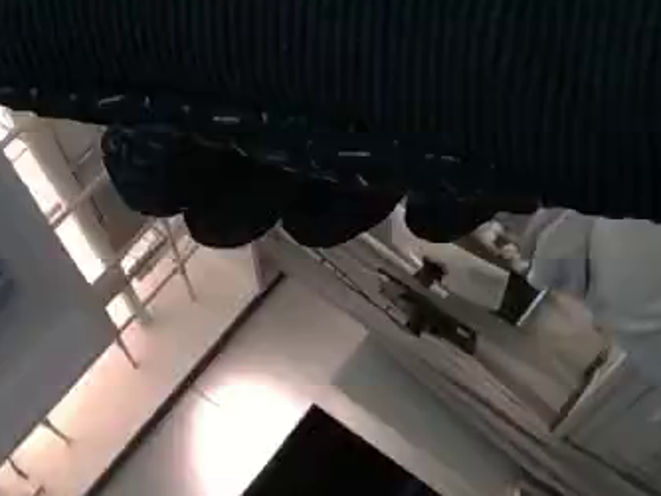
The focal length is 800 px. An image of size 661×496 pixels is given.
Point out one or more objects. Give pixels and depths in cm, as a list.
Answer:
- glove (434, 26): 6.2 cm

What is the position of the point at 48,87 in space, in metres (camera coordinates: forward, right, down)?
(0.077, -0.028, -0.016)

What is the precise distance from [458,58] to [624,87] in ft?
0.04

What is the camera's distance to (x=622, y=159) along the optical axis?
61mm

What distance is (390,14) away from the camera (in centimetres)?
6.3

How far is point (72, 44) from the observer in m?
0.07

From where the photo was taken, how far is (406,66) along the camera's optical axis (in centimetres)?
6.4

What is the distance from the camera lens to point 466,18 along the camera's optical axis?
0.06 m

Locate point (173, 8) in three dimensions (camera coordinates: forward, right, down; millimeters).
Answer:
(68, -13, -20)

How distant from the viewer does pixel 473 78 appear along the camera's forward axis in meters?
0.06

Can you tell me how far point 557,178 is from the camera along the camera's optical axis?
6.5 cm

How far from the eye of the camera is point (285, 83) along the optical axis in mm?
67
